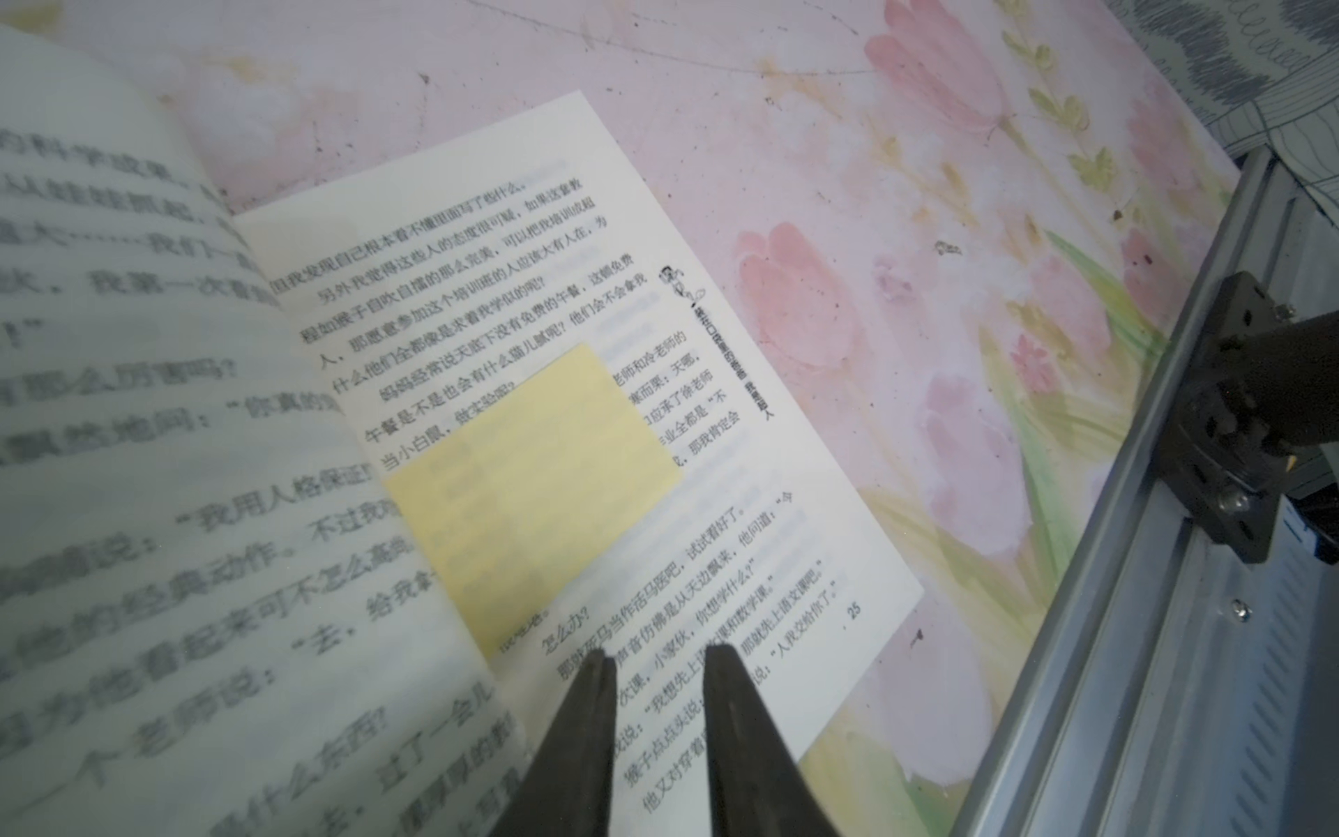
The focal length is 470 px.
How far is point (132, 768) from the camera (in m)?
0.065
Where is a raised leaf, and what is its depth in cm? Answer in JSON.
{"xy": [180, 506], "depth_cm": 7.5}
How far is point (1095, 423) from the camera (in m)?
0.234
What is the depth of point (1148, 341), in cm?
26.6
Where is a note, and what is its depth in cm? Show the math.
Pixel: (531, 470)
Edges: (479, 413), (585, 567)
Size in the image = √((585 − 479)² + (567 − 413)²) = 187 px
True size ≈ 5.2 cm
Depth = focal length × true size ÷ size in the image = 470 × 5.2 ÷ 187 = 13.1 cm
